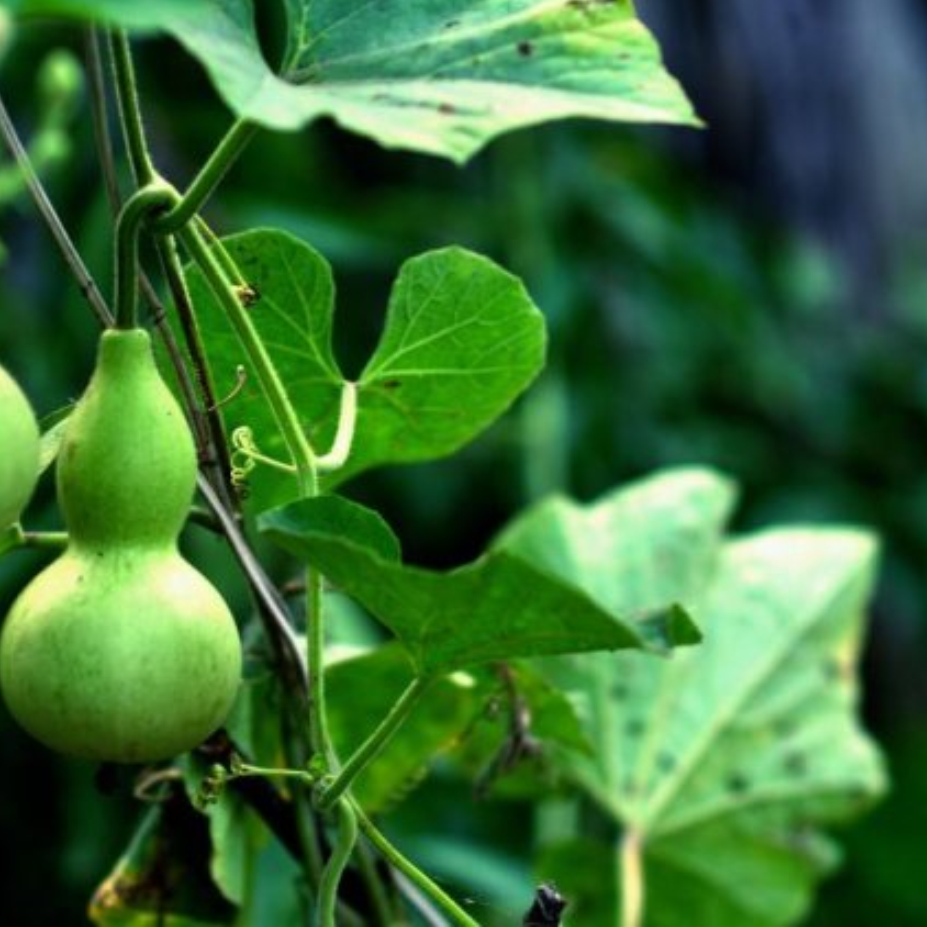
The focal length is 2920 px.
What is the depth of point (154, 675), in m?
0.754
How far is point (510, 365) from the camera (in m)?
0.928
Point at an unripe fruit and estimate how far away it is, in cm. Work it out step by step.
Position in the image: (121, 585)
Opposite edges: (117, 761), (130, 330)
Span in the image = sqrt((130 - 117)**2 + (761 - 330)**2) = 431 px
Physical span ~ 11.3 cm
Depth = focal length * physical span / span in the image = 2920 * 11.3 / 431 = 76.6 cm
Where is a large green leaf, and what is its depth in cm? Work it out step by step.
Position in the image: (444, 600)
Opposite edges: (260, 526), (642, 644)
Span in the image = sqrt((642 - 260)**2 + (644 - 526)**2) = 400 px
Physical span ~ 10.8 cm
Depth = focal length * physical span / span in the image = 2920 * 10.8 / 400 = 78.8 cm
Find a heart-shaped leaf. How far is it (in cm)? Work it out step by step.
Position in the image: (407, 372)
Opposite edges: (209, 354), (543, 354)
Span in the image = 543 - 209 = 334 px
Physical span ~ 10.6 cm
Depth = focal length * physical span / span in the image = 2920 * 10.6 / 334 = 92.7 cm
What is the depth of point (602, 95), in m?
0.751
